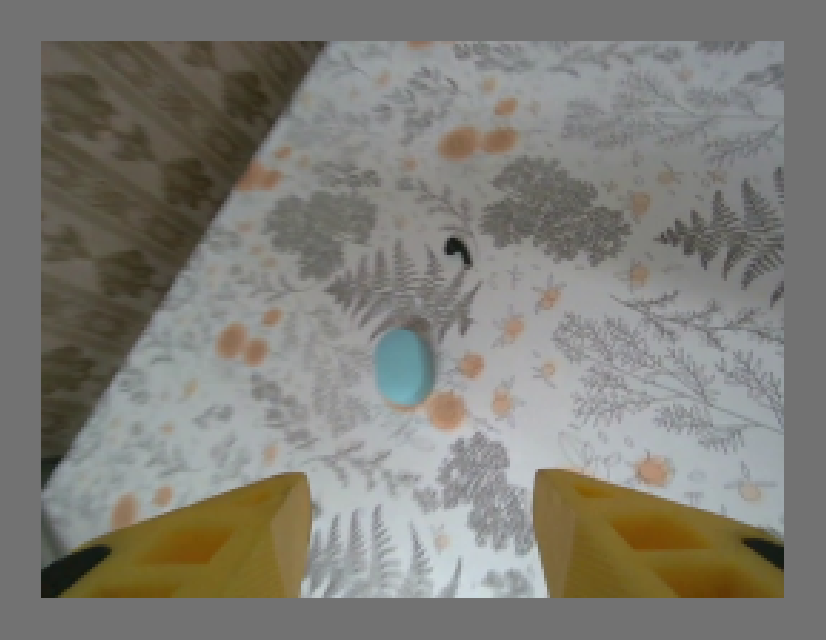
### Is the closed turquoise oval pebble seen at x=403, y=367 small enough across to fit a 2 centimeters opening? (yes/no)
no

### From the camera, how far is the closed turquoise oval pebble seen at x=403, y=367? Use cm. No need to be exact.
35 centimeters from the camera.

